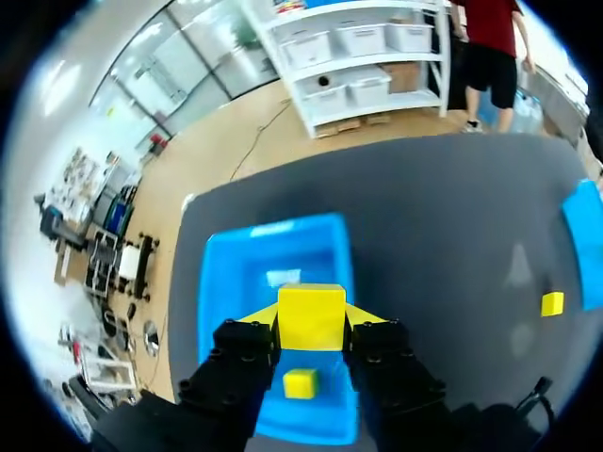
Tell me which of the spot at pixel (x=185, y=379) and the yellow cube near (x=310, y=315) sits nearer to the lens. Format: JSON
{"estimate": "yellow cube near (x=310, y=315)"}
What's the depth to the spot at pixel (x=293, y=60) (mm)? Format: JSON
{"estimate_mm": 895}
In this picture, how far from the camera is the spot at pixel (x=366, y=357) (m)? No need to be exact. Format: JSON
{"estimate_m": 0.07}
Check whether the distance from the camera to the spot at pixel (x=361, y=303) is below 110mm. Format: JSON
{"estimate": false}
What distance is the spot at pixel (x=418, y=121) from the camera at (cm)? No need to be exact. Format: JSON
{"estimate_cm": 123}
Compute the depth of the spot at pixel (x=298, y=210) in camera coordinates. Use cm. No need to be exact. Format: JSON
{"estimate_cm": 29}
